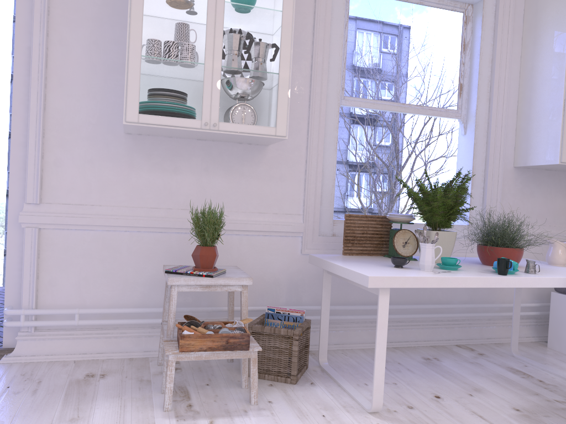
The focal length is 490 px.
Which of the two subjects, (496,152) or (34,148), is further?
(496,152)

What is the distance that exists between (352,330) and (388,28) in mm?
2025

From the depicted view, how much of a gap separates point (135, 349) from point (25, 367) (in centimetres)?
55

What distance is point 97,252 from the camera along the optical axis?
8.82ft

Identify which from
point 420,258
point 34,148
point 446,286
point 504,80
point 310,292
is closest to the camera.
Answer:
point 446,286

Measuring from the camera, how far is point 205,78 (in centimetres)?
243

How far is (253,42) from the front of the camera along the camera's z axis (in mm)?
2486

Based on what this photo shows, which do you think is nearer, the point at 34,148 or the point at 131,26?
the point at 131,26

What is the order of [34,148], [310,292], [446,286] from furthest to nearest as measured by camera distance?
[310,292], [34,148], [446,286]

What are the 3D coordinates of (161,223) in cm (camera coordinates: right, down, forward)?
(-68, 6, 276)

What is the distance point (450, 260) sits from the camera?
7.80ft

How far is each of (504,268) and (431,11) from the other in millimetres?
1990

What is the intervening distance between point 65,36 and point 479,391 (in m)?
2.83

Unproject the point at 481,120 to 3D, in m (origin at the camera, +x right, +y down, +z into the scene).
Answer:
(1.38, -0.64, 3.41)

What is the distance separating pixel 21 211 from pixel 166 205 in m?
0.75

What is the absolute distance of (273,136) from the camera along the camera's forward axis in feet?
8.36

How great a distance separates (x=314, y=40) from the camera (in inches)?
117

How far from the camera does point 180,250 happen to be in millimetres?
2817

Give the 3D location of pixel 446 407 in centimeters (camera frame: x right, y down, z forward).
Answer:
(75, 90, 226)

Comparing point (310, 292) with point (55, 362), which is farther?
point (310, 292)

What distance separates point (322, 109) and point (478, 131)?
3.89 feet

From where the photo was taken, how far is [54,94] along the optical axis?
2.59 metres

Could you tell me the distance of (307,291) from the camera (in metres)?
3.05
